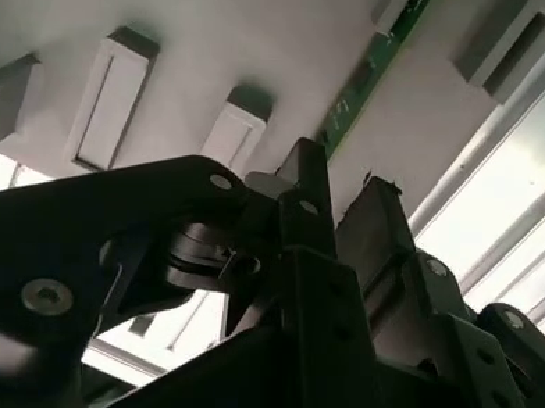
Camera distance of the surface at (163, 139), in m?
Close to 0.223 m.
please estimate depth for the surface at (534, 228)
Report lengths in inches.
Somewhere near 9.3 in.
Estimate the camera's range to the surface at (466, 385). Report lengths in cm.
I'd say 8.2 cm.
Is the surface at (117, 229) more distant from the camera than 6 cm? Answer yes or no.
yes
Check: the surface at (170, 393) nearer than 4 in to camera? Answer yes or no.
yes
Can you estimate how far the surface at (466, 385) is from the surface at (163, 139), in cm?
Roughly 16.8 cm.
